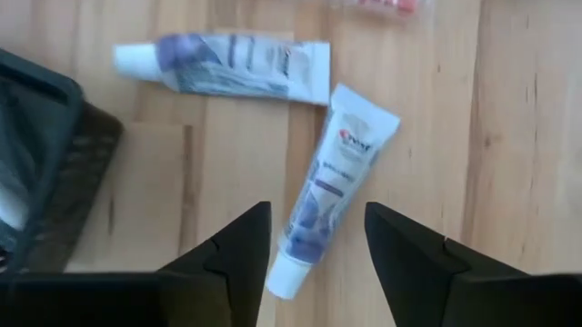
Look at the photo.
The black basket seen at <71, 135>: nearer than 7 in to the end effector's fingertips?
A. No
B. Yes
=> B.
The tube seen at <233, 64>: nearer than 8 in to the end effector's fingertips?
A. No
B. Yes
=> B.
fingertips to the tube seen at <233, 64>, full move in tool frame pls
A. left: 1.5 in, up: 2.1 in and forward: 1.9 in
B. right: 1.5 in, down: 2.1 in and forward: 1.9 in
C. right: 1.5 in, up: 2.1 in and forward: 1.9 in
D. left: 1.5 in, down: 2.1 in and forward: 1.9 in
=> A.
